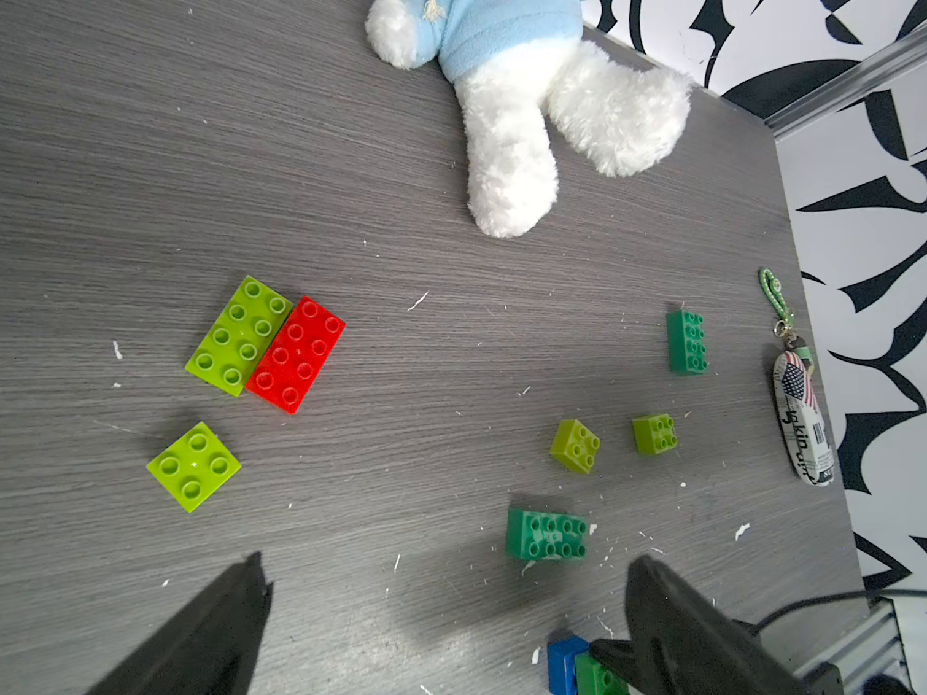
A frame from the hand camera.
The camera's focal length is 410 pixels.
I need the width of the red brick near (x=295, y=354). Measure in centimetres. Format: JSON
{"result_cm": 3.2}
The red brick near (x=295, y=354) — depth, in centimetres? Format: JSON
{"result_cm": 24.9}
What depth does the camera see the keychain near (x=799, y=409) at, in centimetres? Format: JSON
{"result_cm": 52.3}
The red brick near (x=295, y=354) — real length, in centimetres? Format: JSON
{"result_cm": 6.3}
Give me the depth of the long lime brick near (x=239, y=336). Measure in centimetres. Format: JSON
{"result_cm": 24.3}
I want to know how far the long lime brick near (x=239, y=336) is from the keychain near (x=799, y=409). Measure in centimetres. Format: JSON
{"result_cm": 64.5}
